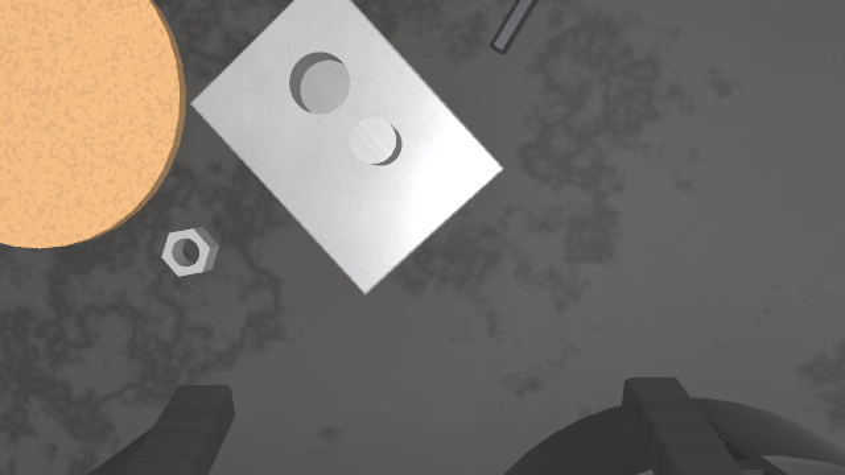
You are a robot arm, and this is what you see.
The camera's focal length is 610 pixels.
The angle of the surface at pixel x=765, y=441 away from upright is 2 degrees.
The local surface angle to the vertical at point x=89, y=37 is 90 degrees.
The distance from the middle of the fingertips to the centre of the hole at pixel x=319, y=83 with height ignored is 0.07 m.
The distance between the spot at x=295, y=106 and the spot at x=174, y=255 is 0.06 m.
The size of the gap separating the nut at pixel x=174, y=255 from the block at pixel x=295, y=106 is 0.03 m.
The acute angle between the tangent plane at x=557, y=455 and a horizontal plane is 86 degrees.
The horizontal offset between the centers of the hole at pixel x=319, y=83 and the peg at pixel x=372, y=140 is 0.02 m.
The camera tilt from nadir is 6 degrees.
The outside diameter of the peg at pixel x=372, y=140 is 0.01 m.
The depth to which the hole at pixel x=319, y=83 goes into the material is 0.01 m.
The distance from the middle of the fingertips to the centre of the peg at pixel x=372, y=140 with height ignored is 0.05 m.
